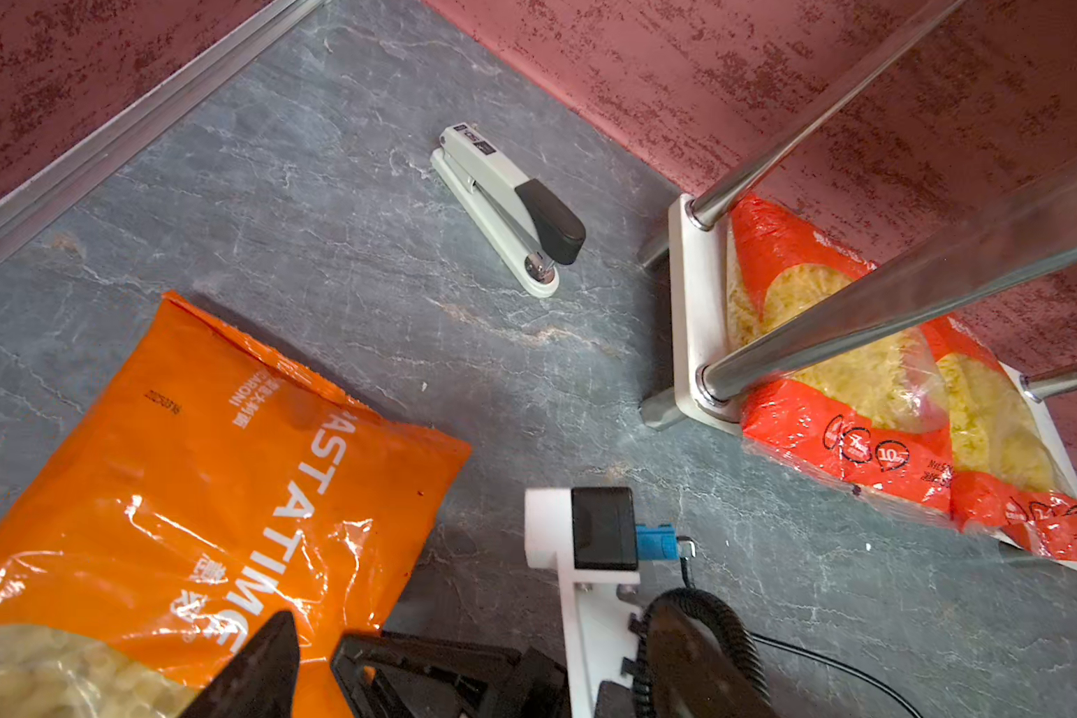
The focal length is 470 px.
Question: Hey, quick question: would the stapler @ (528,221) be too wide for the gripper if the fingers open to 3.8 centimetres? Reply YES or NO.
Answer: YES

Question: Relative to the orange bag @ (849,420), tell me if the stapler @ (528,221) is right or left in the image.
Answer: Left

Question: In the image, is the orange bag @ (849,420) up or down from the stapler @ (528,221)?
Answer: Down

